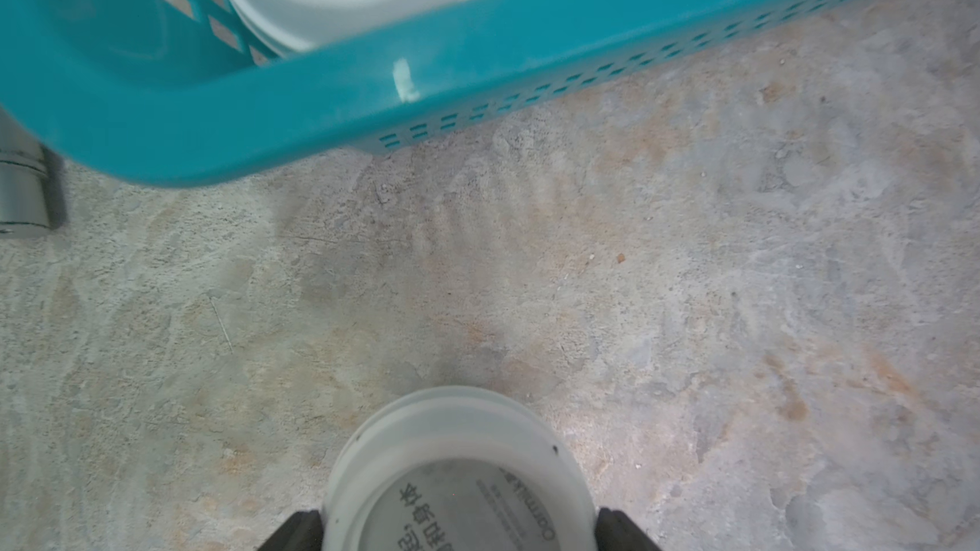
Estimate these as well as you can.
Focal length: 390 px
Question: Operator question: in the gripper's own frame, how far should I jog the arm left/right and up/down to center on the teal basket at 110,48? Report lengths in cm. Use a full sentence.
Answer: The in-plane displacement from the gripper axis to the teal basket at 110,48 amounts to 6.4 cm left and 9.5 cm up.

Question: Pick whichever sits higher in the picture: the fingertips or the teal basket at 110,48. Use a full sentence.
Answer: The teal basket at 110,48 is higher in the picture.

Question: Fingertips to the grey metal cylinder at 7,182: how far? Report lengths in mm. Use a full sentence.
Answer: The gap from the gripper tips to the grey metal cylinder at 7,182 is around 195 mm.

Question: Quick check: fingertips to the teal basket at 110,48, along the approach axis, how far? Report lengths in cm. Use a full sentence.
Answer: Only counting the approach direction, the teal basket at 110,48 is forward of the fingertip plane by 2.0 cm.

